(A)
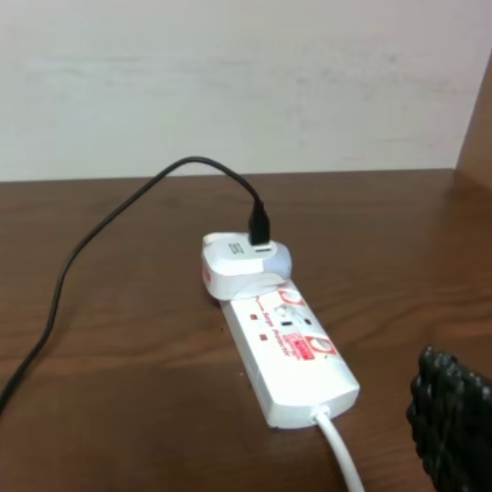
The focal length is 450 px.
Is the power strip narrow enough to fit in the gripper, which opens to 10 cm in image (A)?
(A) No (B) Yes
(B)
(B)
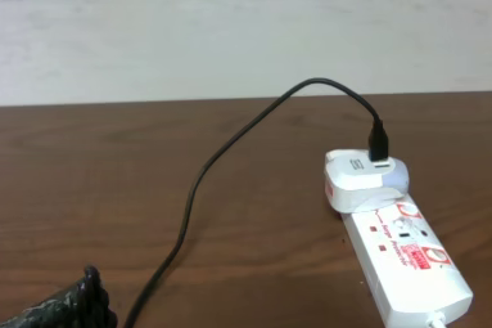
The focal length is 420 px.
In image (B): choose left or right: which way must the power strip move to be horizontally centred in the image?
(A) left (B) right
(A)
